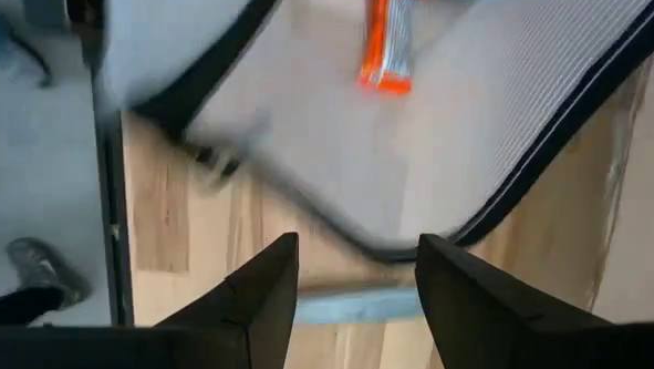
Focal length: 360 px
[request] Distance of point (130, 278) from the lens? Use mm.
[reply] ~313 mm
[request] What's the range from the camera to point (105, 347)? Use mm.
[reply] ~34 mm
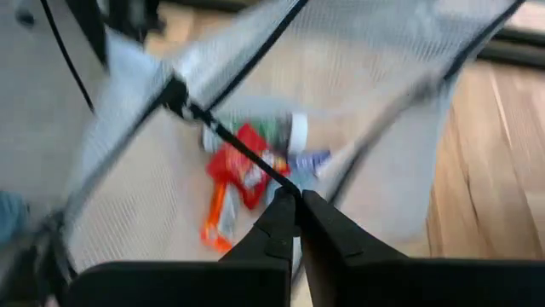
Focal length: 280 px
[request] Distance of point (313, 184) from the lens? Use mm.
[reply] ~314 mm
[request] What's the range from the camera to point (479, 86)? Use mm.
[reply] ~436 mm
